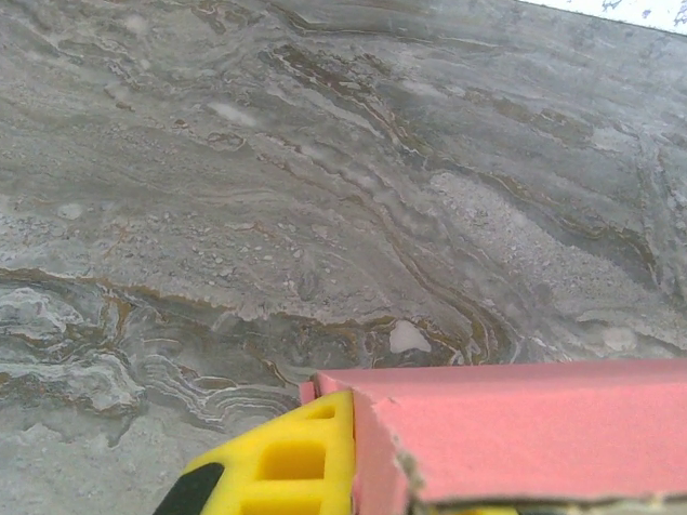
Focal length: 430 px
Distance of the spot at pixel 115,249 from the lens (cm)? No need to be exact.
That's 20 cm.
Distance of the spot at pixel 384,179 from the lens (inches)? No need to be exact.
Estimated at 11 in.
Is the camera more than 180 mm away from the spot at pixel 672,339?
Yes.
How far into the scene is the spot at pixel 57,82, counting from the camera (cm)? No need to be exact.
The depth is 26 cm.
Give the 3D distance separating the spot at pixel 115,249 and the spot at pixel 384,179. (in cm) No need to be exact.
Around 16 cm, point to point.
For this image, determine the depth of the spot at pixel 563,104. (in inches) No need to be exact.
That's 15 in.
